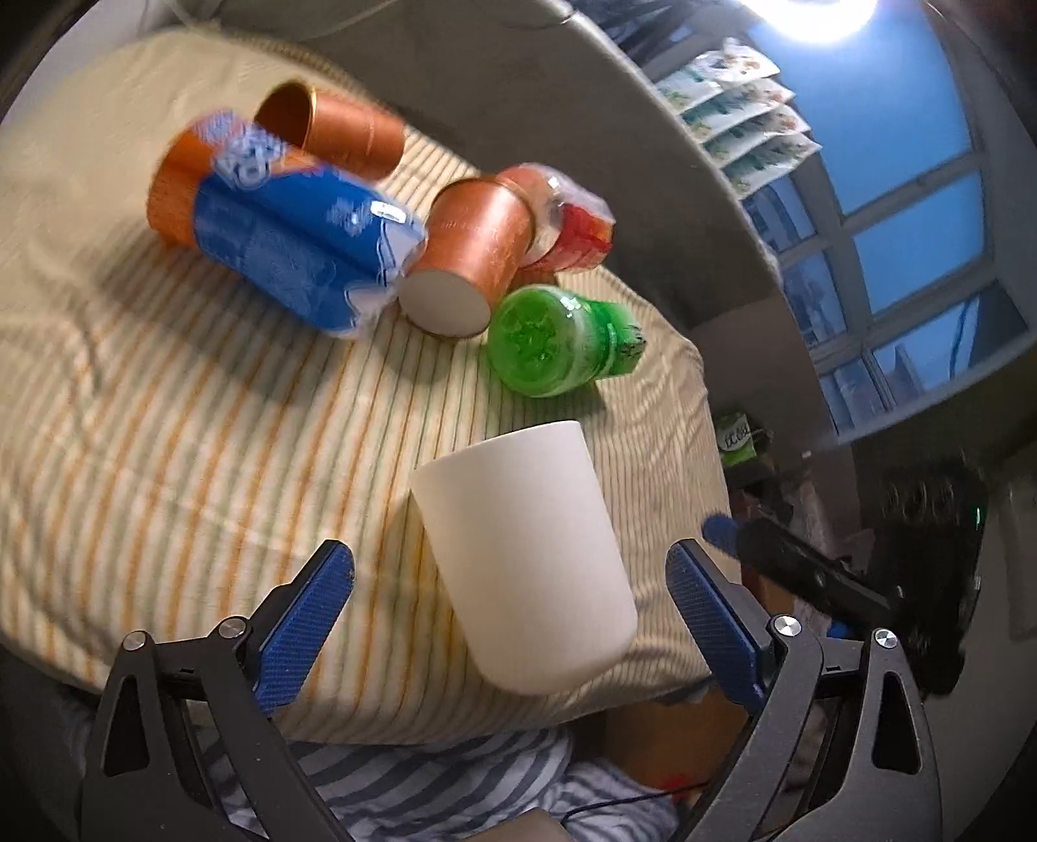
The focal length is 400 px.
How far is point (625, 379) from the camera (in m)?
0.36
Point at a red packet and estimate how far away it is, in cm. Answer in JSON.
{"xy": [571, 227], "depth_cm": 24.6}
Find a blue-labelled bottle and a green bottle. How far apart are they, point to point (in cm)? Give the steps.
Blue-labelled bottle: at (292, 234), depth ≈ 11.7 cm
Green bottle: at (558, 341), depth ≈ 20.8 cm
Offset across the image ≈ 10.8 cm
Depth offset = 20.8 - 11.7 = 9.1 cm
Straight-line distance = sqrt(offset across the image^2 + depth offset^2) = sqrt(10.8^2 + 9.1^2) = 14.1 cm
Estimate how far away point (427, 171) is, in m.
0.28
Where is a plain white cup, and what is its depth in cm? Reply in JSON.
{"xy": [522, 557], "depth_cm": 12.3}
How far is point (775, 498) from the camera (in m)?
0.94
